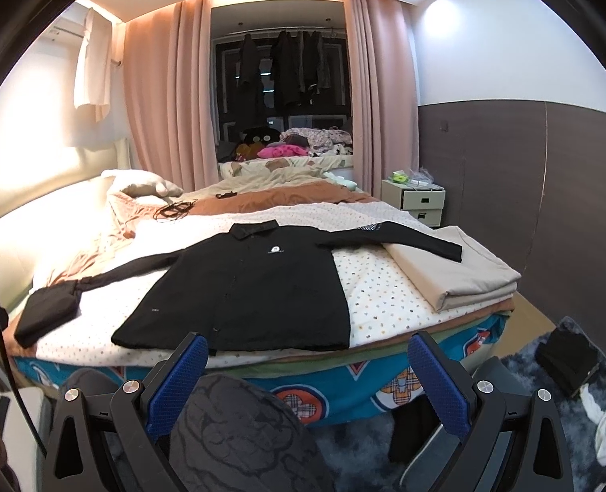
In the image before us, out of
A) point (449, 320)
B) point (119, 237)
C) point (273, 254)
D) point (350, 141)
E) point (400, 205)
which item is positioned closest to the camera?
point (449, 320)

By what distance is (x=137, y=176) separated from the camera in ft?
4.20

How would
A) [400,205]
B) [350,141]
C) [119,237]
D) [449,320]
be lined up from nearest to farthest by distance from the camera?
[449,320] → [119,237] → [400,205] → [350,141]

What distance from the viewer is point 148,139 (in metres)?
1.67

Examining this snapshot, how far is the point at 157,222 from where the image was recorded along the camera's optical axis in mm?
1129

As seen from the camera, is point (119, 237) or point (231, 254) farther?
point (119, 237)

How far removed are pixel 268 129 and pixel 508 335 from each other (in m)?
2.69

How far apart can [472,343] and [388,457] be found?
405 millimetres

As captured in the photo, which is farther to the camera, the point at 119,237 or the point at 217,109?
the point at 217,109

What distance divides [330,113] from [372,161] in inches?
46.90

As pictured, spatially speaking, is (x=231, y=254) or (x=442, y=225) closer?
(x=231, y=254)

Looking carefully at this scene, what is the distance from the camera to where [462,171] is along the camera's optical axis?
1.54m

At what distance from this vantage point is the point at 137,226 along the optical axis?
108.8cm

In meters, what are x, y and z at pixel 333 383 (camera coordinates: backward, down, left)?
(-0.500, 0.313, -0.070)

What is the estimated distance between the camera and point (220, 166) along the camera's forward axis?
197.9 cm

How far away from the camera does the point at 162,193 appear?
1.38 metres

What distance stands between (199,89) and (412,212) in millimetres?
1969

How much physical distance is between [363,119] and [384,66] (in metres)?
0.57

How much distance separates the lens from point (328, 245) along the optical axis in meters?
0.76

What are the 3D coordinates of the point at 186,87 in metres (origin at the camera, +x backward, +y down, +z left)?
(-1.553, -1.310, 0.942)

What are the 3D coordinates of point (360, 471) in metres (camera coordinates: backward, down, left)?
(-0.462, 0.626, -0.161)

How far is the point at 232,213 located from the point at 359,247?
71.0 cm

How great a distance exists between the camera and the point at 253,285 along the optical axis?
58.2 cm
